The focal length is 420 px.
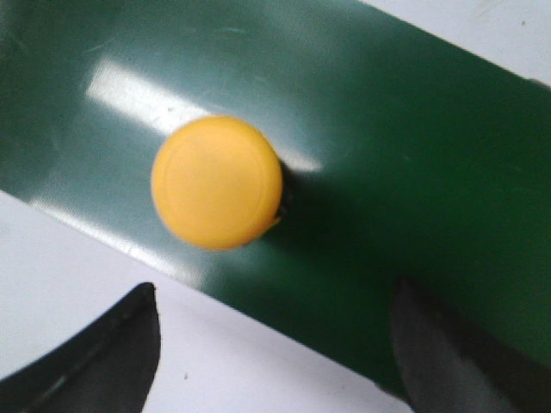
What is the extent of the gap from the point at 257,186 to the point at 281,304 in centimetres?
10.1

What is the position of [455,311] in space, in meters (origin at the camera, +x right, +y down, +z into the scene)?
(0.040, 0.025, 0.094)

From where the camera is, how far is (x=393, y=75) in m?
0.190

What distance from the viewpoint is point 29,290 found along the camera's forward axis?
268 mm

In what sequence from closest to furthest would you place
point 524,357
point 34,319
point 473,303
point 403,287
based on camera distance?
1. point 524,357
2. point 403,287
3. point 473,303
4. point 34,319

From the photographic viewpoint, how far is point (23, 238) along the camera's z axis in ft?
0.880

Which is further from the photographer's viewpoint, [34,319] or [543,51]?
[34,319]

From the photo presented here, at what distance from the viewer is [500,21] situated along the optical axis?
0.246 meters

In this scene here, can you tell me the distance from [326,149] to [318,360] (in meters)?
0.141

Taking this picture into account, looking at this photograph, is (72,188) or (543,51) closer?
(72,188)

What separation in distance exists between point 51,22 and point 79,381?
0.185 metres

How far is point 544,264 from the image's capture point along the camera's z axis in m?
0.189

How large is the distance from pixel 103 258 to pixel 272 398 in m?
0.136

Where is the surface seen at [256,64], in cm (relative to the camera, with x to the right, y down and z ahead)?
(-0.7, -6.0, 19.4)

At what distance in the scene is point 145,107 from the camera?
19.7cm

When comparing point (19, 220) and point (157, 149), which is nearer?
point (157, 149)

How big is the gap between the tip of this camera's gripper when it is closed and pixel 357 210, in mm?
88

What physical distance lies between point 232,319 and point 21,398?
0.207 metres

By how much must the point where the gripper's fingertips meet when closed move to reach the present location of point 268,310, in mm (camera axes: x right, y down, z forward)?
(-5, 20, 79)

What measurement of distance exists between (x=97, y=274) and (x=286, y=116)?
0.529ft

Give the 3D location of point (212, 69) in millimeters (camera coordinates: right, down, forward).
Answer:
(-28, -58, 195)

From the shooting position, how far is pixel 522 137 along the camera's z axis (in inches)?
7.40

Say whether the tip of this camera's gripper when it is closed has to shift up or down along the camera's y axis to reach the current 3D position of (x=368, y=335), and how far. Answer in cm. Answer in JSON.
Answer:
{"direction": "down", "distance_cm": 3.1}

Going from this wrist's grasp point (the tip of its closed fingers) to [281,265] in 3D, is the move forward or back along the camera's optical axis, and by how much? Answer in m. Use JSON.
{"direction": "forward", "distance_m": 0.079}

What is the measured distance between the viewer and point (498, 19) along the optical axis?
24.6cm

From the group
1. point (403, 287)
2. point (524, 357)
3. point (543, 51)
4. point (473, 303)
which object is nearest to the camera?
point (524, 357)

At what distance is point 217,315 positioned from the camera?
0.871 feet
